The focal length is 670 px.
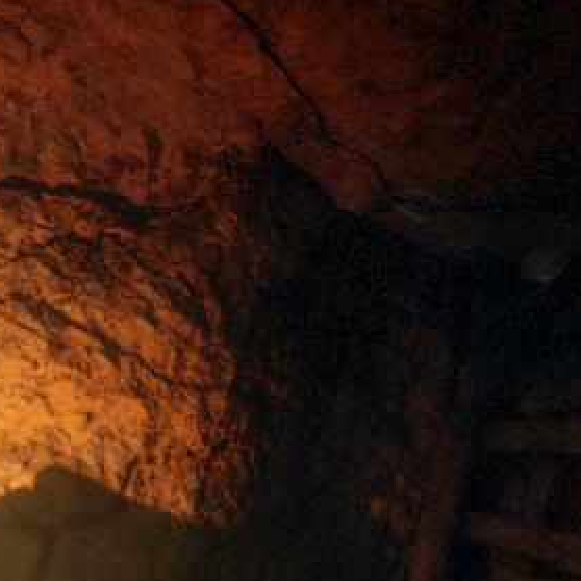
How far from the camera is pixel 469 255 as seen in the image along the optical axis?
6.06 m

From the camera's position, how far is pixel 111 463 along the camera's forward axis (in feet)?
17.4

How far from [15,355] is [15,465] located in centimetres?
87

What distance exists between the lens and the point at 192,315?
5.48 m

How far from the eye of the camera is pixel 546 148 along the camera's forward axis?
4.06 meters

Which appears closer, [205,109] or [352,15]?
[352,15]

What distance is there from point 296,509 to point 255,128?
3140mm

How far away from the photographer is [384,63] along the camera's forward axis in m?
3.74

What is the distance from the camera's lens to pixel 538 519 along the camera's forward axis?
4.45 meters

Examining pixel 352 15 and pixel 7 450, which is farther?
pixel 7 450

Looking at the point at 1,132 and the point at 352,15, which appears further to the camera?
the point at 1,132

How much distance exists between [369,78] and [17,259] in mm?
3279

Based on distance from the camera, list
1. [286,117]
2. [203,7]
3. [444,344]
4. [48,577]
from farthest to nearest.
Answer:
[444,344] → [48,577] → [286,117] → [203,7]

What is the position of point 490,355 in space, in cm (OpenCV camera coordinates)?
(172, 55, 570)

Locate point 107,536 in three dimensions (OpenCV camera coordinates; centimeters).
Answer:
(-140, 188, 518)

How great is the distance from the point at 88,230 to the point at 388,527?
3.57 meters

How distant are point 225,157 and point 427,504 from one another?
3.28m

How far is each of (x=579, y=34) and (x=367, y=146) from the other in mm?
1856

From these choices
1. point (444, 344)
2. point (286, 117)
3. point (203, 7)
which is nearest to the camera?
point (203, 7)

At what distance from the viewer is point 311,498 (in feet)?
18.7

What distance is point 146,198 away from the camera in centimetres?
571

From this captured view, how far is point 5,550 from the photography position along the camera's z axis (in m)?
5.22

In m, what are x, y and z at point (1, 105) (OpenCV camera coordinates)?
(-2.15, -1.38, 4.98)
